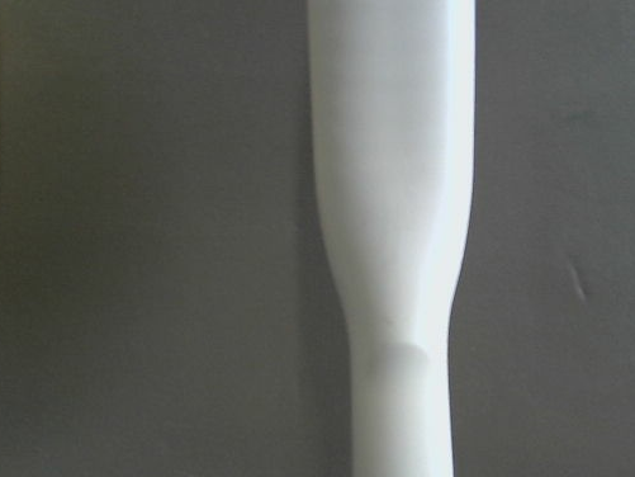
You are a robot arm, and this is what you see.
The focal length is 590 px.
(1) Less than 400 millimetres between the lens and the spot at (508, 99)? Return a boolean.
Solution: True
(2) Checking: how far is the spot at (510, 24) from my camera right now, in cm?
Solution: 23.3 centimetres
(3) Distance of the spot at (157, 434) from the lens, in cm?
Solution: 27.5 centimetres
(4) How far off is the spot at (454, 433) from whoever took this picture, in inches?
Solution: 9.9 inches
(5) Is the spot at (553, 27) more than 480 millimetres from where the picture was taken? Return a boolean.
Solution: False
